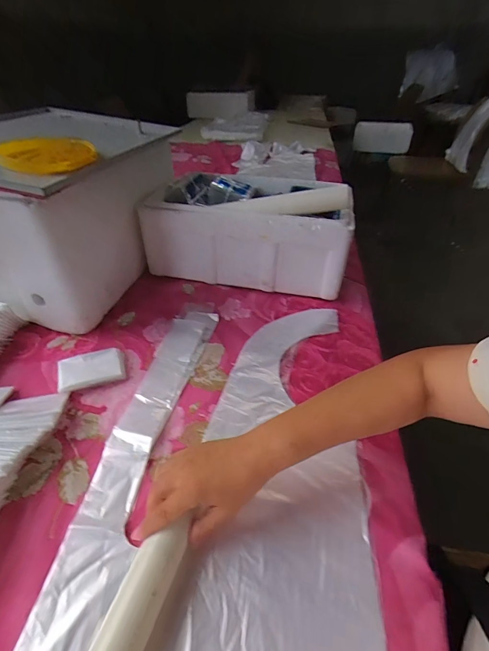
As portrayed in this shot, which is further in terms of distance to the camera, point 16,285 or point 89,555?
point 16,285

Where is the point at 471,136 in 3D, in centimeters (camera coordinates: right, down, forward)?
(146.5, -122.1, 213.5)

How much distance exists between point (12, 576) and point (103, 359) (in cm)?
26.6

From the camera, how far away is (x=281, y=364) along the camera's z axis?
0.519m

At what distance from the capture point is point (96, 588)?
1.007 ft

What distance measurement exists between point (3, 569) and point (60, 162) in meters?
0.481

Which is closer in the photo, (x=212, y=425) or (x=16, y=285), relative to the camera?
(x=212, y=425)

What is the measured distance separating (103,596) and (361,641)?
230mm

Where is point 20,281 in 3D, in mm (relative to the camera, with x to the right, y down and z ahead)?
(-341, -67, 505)

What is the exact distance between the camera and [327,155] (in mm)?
1491

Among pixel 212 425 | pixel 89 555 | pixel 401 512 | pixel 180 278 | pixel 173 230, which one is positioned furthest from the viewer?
pixel 180 278

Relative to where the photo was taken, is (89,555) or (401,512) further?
(401,512)

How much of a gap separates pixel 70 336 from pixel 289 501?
427 mm

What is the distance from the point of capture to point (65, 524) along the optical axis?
0.348 meters

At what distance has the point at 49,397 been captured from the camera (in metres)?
0.447

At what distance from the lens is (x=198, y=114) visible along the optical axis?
78.85 inches

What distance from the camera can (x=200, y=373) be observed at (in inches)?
19.88

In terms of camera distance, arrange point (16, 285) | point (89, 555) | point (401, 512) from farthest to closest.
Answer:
point (16, 285) > point (401, 512) > point (89, 555)

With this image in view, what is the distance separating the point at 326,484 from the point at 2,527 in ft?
1.141

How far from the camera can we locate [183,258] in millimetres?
644

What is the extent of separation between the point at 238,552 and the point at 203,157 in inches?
56.60

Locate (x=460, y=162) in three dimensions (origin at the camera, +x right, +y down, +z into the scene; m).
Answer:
(1.410, -1.066, 2.160)

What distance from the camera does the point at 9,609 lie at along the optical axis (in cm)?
29.6
